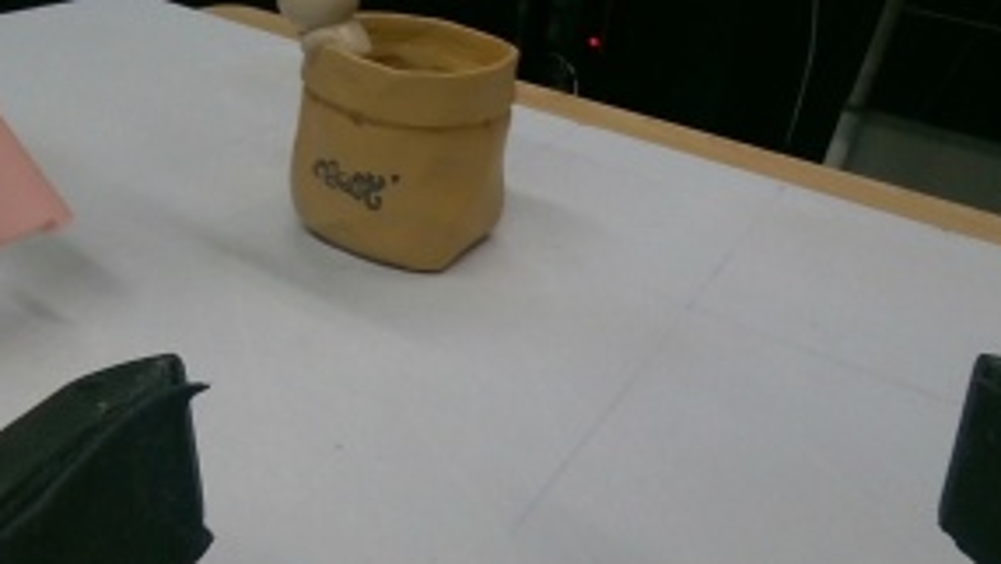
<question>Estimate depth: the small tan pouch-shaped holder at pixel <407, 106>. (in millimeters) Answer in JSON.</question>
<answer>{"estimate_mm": 253}</answer>
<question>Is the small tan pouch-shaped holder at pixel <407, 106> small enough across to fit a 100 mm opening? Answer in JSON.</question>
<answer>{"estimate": true}</answer>
